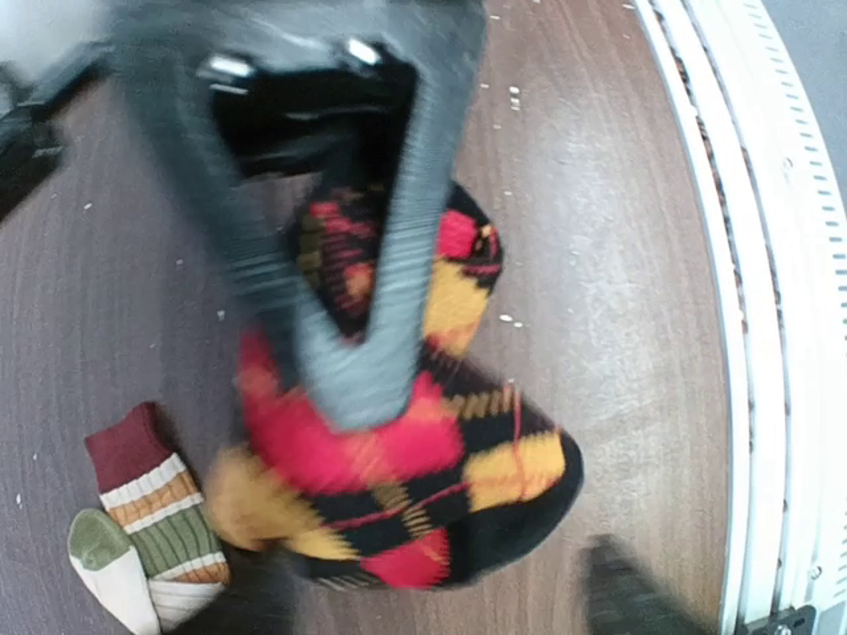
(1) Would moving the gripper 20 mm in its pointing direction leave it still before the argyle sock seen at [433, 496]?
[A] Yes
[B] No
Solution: [B] No
